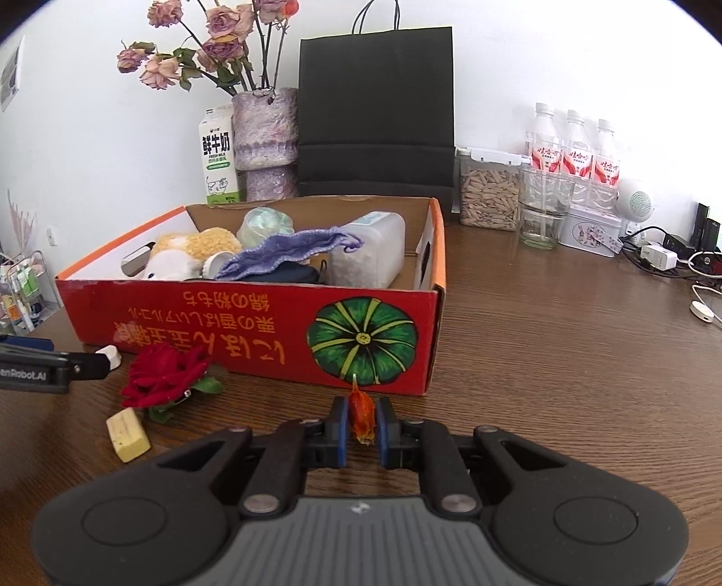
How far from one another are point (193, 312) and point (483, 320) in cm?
21.8

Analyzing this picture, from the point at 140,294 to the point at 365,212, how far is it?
0.252 meters

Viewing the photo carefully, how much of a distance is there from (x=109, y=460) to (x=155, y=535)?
0.163 m

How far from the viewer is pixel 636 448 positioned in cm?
14.2

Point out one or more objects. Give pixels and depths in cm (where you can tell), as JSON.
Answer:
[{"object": "yellow block", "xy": [127, 434], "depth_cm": 15.0}, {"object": "glass", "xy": [543, 210]}, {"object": "clear jar", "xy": [367, 257]}, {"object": "seed jar", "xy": [489, 194], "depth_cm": 46.2}, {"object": "red cardboard box", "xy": [252, 324], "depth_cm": 18.4}, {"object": "tin", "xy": [586, 230], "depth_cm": 41.4}]

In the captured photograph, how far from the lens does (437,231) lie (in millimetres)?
235

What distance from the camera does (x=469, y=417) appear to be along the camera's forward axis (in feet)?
0.590

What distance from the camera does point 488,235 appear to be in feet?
1.509

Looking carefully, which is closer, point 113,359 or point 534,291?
point 113,359

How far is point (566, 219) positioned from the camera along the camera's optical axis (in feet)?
1.374

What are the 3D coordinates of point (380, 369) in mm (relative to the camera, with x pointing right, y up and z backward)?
(10, -25, -186)

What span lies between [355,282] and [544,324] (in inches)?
6.45

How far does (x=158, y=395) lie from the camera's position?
0.161m

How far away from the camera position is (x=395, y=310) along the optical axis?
0.162 metres

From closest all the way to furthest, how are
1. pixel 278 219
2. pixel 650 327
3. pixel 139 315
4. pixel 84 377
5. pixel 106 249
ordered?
pixel 84 377 < pixel 139 315 < pixel 650 327 < pixel 106 249 < pixel 278 219

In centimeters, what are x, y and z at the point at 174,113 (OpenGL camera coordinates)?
(-45.9, 51.9, -60.4)

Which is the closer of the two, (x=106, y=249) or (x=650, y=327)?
(x=650, y=327)

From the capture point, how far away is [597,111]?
0.398 m
